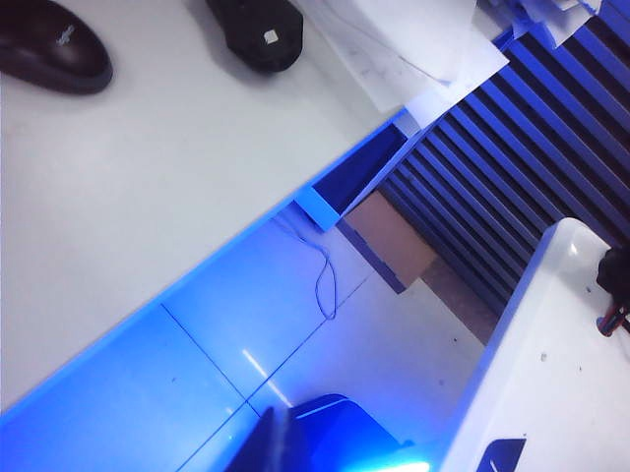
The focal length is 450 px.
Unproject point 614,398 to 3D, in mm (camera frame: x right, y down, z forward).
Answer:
(271, 151, 417)

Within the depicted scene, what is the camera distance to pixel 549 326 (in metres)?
0.422

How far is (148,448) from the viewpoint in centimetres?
89.0

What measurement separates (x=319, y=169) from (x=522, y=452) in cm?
28.3

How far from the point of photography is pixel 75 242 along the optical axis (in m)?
0.291

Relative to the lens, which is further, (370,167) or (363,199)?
(363,199)

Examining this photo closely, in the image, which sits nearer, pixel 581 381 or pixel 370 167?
pixel 581 381

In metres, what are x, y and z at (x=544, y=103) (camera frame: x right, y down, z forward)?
(0.456, -0.276, 0.927)

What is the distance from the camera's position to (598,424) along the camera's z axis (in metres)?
0.398

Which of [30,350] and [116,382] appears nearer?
[30,350]

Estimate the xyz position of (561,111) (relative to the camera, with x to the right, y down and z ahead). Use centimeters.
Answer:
(48.8, -25.8, 92.1)

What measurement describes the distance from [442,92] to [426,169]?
0.739 m

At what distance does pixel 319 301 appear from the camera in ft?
3.853

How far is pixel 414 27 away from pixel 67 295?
463 mm

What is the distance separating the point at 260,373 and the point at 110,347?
0.327 meters

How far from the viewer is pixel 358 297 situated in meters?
1.225

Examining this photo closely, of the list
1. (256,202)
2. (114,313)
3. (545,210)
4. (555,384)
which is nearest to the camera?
(114,313)

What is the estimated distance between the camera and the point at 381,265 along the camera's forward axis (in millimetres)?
1264

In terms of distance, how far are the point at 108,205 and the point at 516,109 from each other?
35.69 inches

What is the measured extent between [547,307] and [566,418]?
100mm

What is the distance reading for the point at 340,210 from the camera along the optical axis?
116.9 centimetres

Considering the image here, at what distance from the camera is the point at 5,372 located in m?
0.249

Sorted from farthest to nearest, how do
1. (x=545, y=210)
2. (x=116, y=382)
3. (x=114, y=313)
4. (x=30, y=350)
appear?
1. (x=545, y=210)
2. (x=116, y=382)
3. (x=114, y=313)
4. (x=30, y=350)
